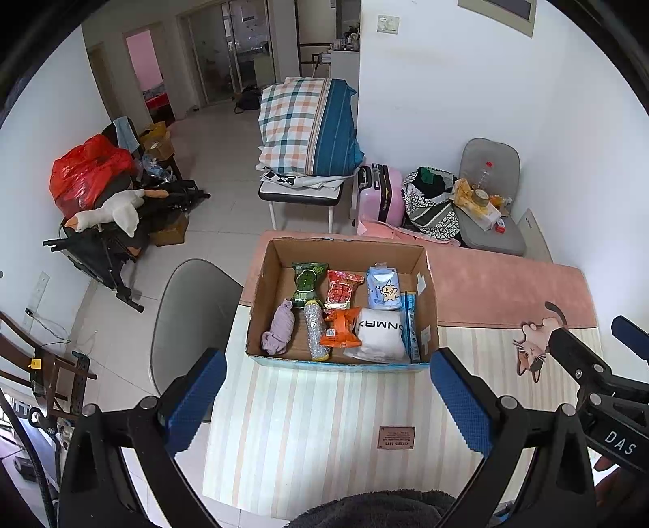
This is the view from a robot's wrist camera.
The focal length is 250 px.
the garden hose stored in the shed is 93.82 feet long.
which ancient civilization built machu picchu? machu picchu was built by the inca in the 15th century.
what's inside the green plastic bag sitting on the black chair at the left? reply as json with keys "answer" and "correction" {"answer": null, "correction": "the plastic bag on the left is red, not green, and its contents can't be seen"}
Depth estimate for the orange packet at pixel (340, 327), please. The camera is 17.7 inches from the orange packet at pixel (340, 327).
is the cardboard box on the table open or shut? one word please open
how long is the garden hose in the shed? 93.82 feet
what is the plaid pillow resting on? the plaid pillow is on a chair with a white cloth under it.
